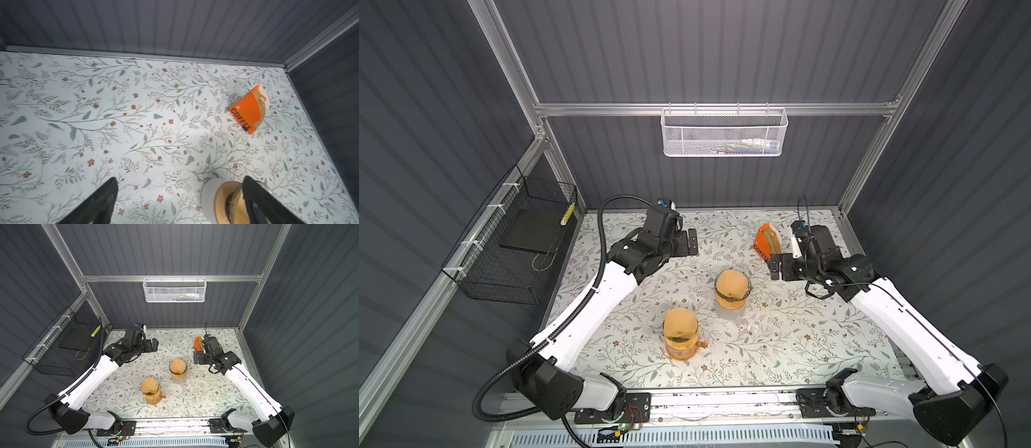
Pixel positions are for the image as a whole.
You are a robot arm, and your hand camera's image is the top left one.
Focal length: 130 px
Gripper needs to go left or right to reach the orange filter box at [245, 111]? The answer is right.
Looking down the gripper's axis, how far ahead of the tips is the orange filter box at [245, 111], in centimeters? I'd say 30.8 centimeters.
